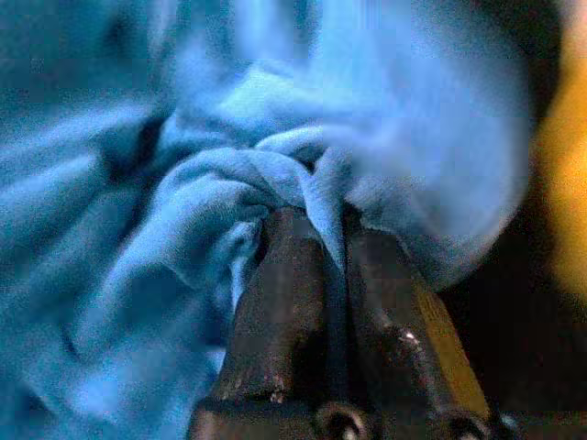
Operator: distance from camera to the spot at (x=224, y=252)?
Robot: 8.5 cm
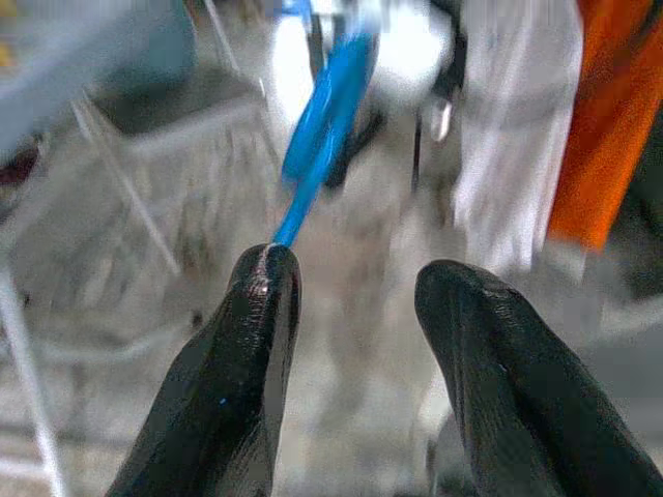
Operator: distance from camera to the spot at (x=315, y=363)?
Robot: 97.7 cm
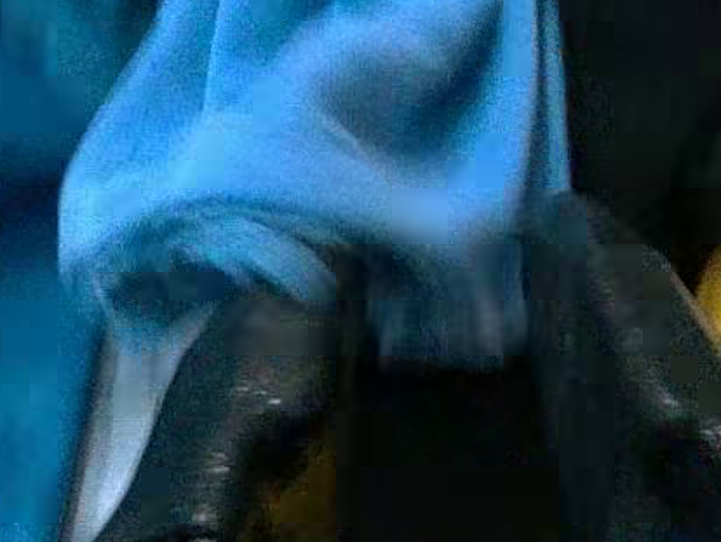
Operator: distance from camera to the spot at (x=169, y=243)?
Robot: 8.1 cm
